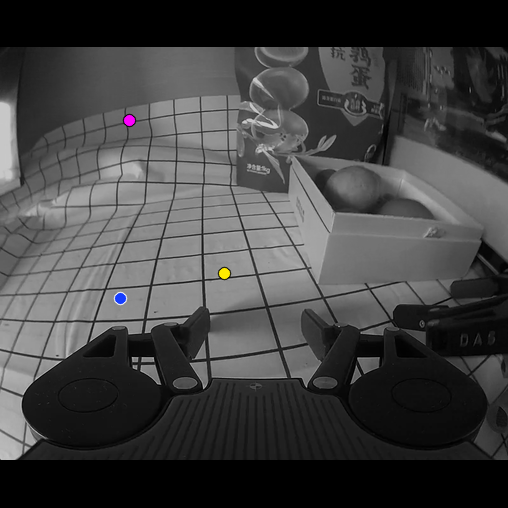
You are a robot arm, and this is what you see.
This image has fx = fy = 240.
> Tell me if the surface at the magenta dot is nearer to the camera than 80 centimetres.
Yes.
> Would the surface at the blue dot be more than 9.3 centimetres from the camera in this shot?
Yes.
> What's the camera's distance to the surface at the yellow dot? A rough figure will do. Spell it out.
Twenty-one centimetres.
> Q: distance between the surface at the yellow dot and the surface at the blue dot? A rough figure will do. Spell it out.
Ten centimetres.
